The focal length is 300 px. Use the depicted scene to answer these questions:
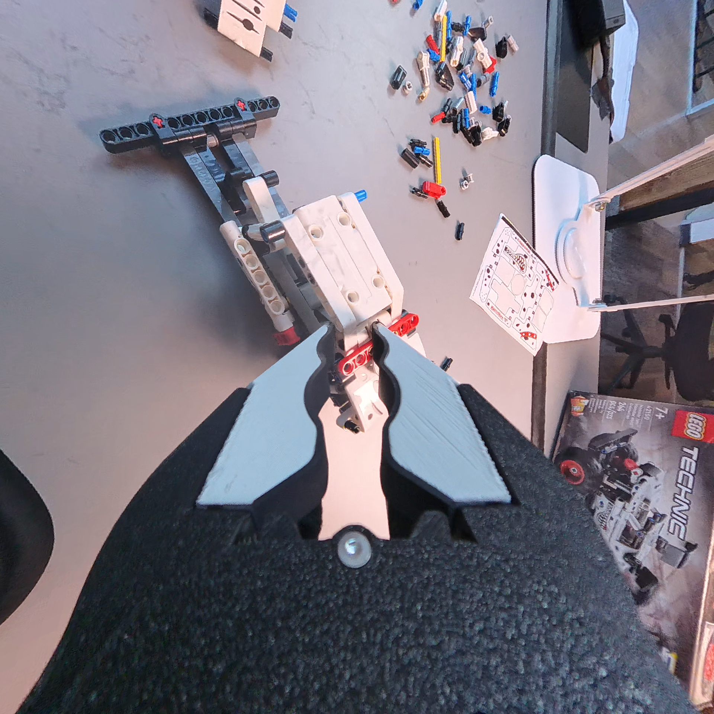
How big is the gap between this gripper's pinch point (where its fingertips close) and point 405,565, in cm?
11.4

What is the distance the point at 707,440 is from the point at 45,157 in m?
0.548

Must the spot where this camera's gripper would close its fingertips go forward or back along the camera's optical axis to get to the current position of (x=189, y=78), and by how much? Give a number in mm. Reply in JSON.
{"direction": "forward", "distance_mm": 23}

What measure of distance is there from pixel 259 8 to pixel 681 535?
52.5 cm

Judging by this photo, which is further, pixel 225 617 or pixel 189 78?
pixel 189 78

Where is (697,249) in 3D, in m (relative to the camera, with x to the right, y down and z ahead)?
(3.182, -1.003, 2.799)

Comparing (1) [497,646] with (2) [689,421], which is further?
(2) [689,421]

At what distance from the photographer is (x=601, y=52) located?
0.427m

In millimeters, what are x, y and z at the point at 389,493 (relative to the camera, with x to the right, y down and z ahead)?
(8, 35, 76)

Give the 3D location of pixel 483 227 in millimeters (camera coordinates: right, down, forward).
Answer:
(132, -135, 313)

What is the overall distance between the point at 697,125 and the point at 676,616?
14.925ft

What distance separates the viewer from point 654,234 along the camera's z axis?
238.7cm

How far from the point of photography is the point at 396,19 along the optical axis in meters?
0.248

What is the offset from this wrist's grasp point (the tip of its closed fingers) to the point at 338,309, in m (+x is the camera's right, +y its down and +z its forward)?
(-0.008, -0.007, -0.019)

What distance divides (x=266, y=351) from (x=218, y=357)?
0.098 ft

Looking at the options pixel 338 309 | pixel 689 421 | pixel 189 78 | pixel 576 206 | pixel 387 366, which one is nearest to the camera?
pixel 387 366

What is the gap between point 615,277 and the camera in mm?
2052

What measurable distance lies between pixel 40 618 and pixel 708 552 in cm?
48.5

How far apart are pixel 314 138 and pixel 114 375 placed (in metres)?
0.202

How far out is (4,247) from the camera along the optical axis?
14.0 centimetres

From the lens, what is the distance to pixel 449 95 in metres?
0.281

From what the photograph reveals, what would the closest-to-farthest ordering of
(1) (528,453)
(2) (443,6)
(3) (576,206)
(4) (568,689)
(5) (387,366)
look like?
(4) (568,689), (1) (528,453), (5) (387,366), (2) (443,6), (3) (576,206)

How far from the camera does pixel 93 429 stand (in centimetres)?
15.9

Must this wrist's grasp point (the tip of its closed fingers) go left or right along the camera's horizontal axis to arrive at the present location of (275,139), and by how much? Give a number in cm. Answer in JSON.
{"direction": "left", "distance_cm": 5.5}

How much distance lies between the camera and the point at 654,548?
0.945 ft

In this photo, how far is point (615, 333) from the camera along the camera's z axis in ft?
6.853

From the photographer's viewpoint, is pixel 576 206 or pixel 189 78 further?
pixel 576 206
